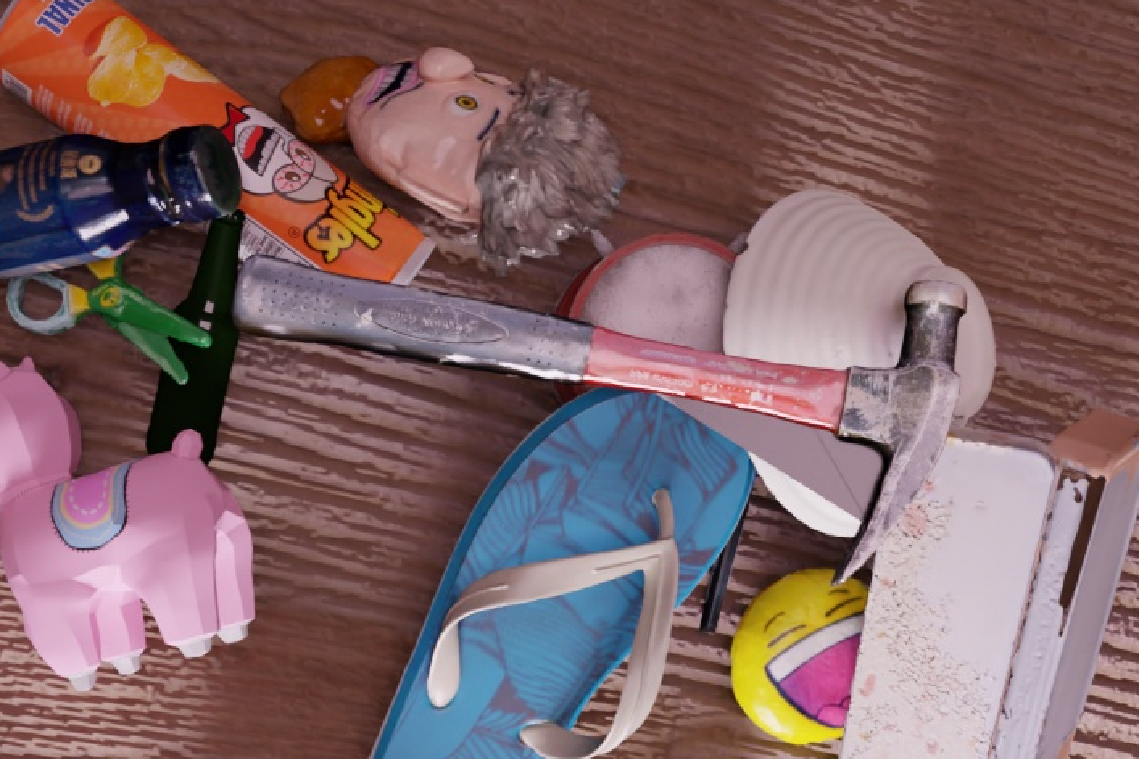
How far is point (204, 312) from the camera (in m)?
0.68
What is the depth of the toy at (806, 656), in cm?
77.6
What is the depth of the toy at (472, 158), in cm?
71.3
